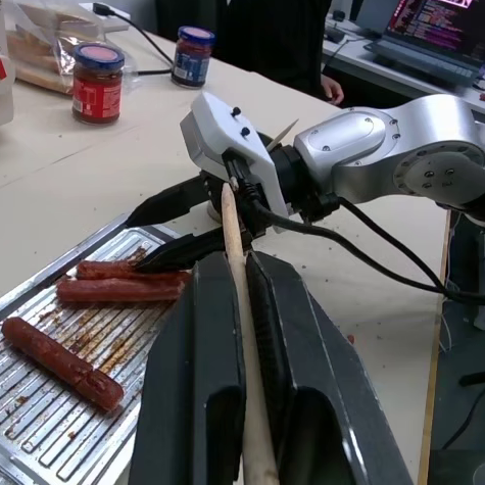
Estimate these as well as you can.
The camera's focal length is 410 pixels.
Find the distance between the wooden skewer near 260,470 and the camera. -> About 63 millimetres.
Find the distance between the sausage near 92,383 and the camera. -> About 234 millimetres.
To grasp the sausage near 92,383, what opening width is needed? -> About 15 millimetres.
